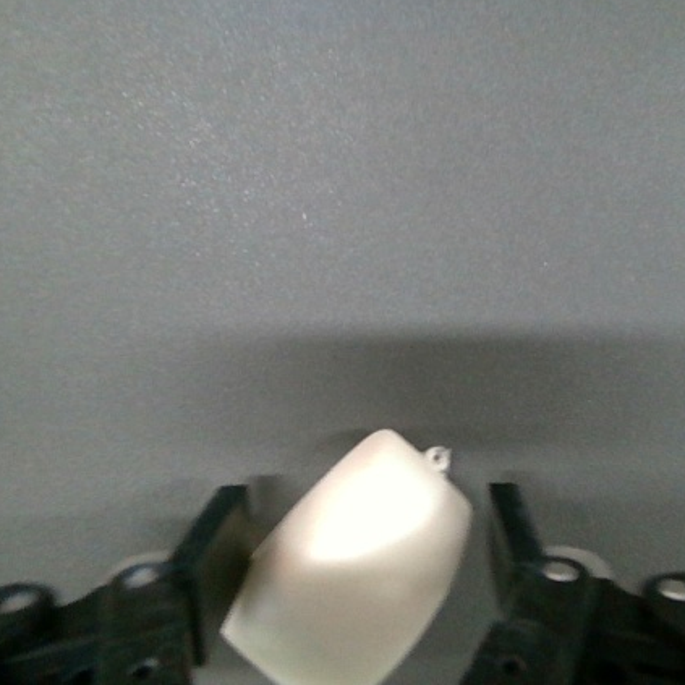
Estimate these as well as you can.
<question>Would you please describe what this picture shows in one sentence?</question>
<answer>A shiny white object with a small loop near one end sits between the two black jaws of a gripper, above a plain grey surface.</answer>
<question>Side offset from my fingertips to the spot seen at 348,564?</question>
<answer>0.2 cm to the left</answer>
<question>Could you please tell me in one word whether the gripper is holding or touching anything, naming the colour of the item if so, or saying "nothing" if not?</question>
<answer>White</answer>
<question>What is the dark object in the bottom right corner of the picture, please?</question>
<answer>A black gripper jaw</answer>
